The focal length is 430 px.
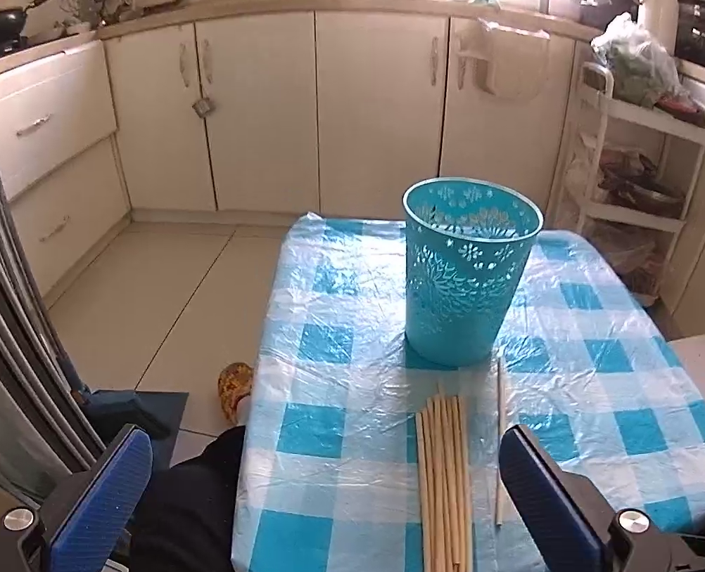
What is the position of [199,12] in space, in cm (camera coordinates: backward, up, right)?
(-103.9, 82.2, -43.5)

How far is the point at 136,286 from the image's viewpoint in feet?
4.04

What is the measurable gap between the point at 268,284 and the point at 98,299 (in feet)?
1.78

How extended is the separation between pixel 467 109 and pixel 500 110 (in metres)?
0.10

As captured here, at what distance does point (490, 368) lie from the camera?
43.5 centimetres

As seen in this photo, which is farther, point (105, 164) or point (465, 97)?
point (105, 164)

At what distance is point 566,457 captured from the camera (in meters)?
0.34

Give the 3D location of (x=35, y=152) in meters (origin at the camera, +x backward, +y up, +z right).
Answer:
(-0.905, 0.379, -0.851)

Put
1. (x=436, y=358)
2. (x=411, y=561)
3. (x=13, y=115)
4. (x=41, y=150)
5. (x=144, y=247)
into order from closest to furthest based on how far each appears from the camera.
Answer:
(x=411, y=561) → (x=436, y=358) → (x=13, y=115) → (x=41, y=150) → (x=144, y=247)

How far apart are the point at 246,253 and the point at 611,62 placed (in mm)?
1210

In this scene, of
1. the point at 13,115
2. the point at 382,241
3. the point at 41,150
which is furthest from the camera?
the point at 41,150

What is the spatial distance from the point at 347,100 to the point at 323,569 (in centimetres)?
118.4

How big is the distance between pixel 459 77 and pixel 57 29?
162.6cm

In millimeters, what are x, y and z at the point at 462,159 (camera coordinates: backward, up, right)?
(-1238, 380, 334)

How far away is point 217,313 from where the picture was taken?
1.14 metres

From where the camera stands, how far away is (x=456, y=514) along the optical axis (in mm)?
295

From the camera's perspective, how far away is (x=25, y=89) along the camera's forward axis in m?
0.80

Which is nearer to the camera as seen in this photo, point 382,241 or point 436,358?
point 436,358

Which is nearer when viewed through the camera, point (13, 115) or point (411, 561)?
point (411, 561)

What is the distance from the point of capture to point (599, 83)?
2.870 feet

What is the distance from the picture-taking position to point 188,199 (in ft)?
4.74

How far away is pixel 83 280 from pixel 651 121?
1.73m

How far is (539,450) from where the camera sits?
0.09m
